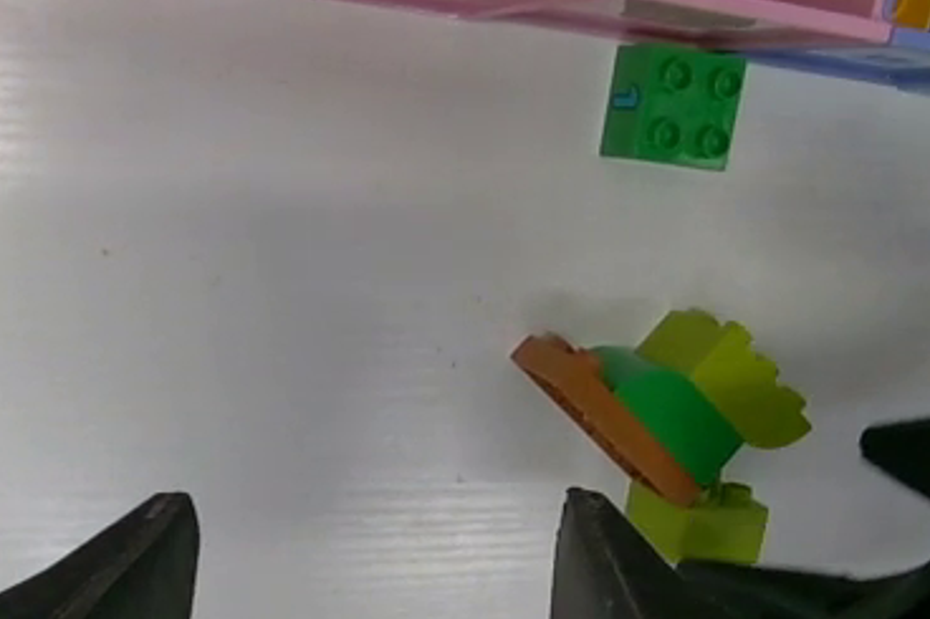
Edge to edge, the green lego @ x=678, y=97 spans 4 centimeters.
